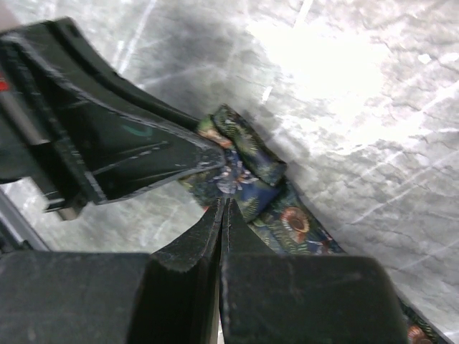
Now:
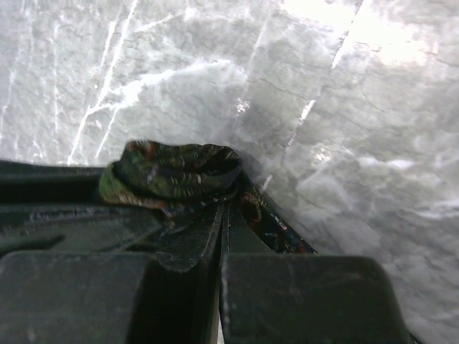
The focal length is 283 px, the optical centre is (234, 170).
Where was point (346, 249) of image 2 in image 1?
[298, 186]
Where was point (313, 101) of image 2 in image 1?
[271, 87]
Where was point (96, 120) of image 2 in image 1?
hidden
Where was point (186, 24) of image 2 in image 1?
[182, 41]
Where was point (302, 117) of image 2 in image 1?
[264, 99]
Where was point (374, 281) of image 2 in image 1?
on the gripper
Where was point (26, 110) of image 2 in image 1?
hidden
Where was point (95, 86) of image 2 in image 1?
hidden
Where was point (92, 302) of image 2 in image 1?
on the gripper
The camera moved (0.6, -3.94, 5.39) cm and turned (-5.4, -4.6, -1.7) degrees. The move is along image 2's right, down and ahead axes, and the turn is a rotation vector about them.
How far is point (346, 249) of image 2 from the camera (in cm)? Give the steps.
Match in image 1: (298, 186)
Lens distortion: small
Without the rotation = (298, 186) rotated by (5.4, 4.6, 1.7) degrees = (322, 162)
Parallax in y = 162 - 249 = -87 px
Pixels from centre = 162 - 170 = -8 px
Depth = (focal length * move down - pixels from centre * move ahead) / parallax = (283 * (-3.94) - (-8) * 5.39) / (-87) = (-1115.02 - (-43.12)) / (-87) = -1071.9 / (-87) = 12.3 cm
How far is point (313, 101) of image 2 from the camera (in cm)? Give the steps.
Match in image 1: (271, 87)
Lens distortion: small
Without the rotation = (271, 87) rotated by (5.4, 4.6, 1.7) degrees = (299, 57)
Parallax in y = 57 - 101 = -44 px
Pixels from centre = 57 - 170 = -113 px
Depth = (focal length * move down - pixels from centre * move ahead) / parallax = (283 * (-3.94) - (-113) * 5.39) / (-44) = (-1115.02 - (-609.07)) / (-44) = -505.95 / (-44) = 11.5 cm
